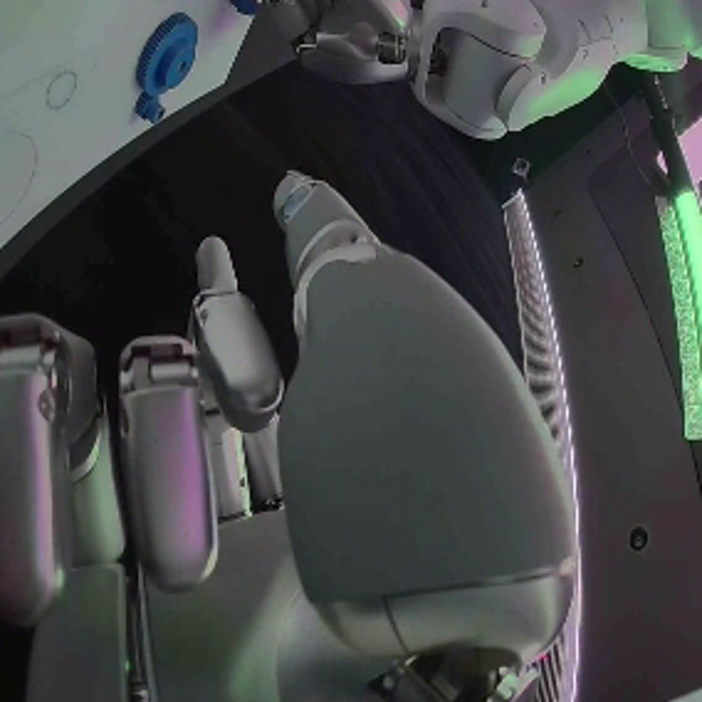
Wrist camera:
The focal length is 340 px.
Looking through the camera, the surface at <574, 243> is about one hundred seventy-eight centimetres away.
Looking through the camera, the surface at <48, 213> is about nineteen centimetres away.
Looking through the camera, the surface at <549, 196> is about two hundred seventeen centimetres away.
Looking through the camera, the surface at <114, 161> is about twenty-four centimetres away.
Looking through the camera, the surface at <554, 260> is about one hundred eighty-six centimetres away.
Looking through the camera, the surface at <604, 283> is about one hundred forty-eight centimetres away.
